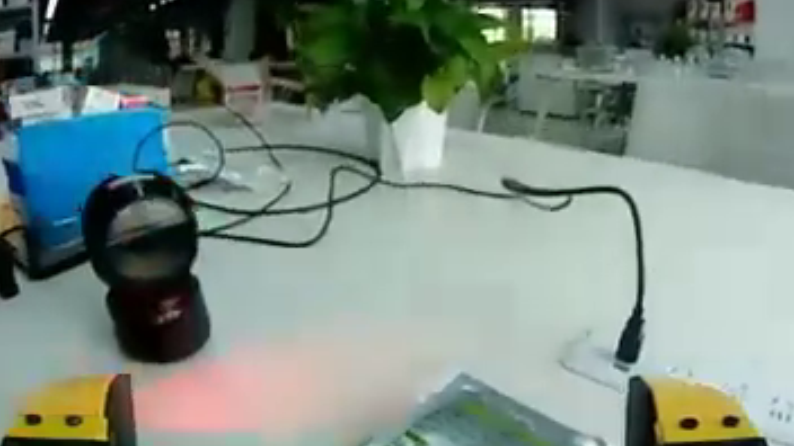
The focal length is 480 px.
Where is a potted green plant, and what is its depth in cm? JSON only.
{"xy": [398, 61], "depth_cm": 70.0}
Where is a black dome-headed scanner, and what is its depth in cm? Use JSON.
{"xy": [154, 291], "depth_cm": 30.0}
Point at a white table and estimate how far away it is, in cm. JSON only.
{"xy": [393, 320], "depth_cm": 36.7}
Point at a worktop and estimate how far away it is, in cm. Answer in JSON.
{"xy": [393, 275], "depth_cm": 44.1}
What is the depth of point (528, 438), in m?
0.217
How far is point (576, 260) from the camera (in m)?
0.455
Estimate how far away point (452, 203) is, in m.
0.634
